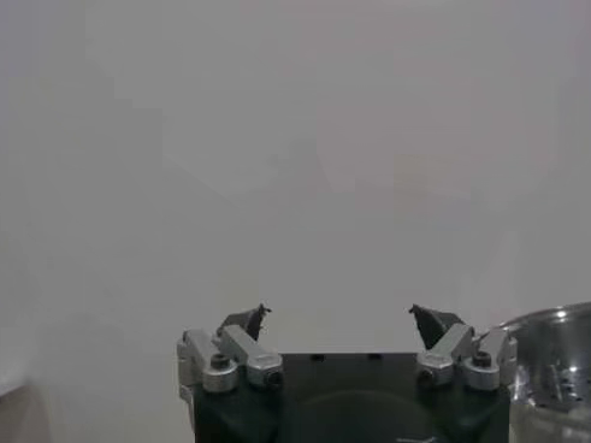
How far back from the lens is the surface at (354, 224)? Report lengths in millimetres. Number only.
637

Measure how far the surface at (344, 293) and the surface at (379, 71) are from each other. Report lengths in millimetres. Number only.
358

Checking: how far is the surface at (240, 171) from my camera right now? Report lengths in millimetres. Number only.
648

What's the camera's distance to the surface at (344, 293)? Report lengths in millimetres. Number only.
644

